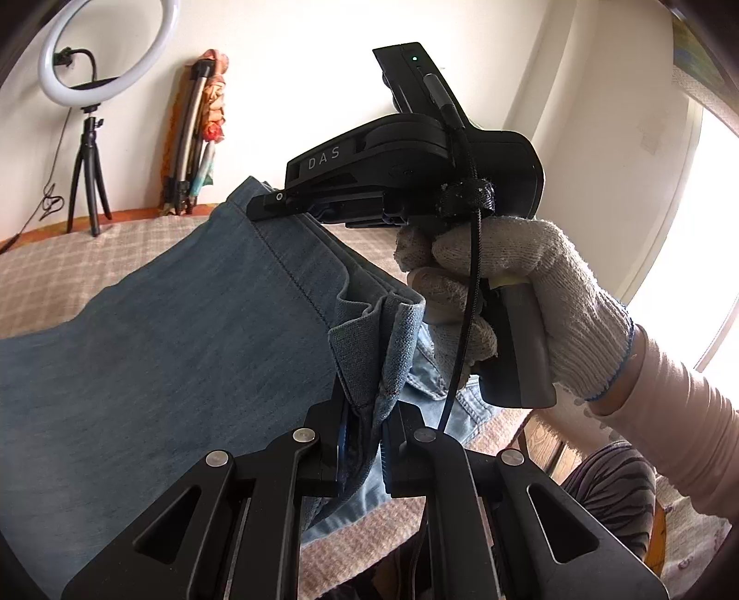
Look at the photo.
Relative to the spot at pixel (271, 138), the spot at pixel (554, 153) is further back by 44.0 centimetres.
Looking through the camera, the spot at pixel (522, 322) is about 11.4 centimetres away.
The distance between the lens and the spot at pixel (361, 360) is 9.1 centimetres.
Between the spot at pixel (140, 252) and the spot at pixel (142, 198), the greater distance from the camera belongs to the spot at pixel (142, 198).
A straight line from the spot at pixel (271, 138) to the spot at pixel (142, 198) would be 30.6 centimetres long.
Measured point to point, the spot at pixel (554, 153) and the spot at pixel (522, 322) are 137.2 centimetres apart.
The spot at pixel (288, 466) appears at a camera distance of 6.3 centimetres.
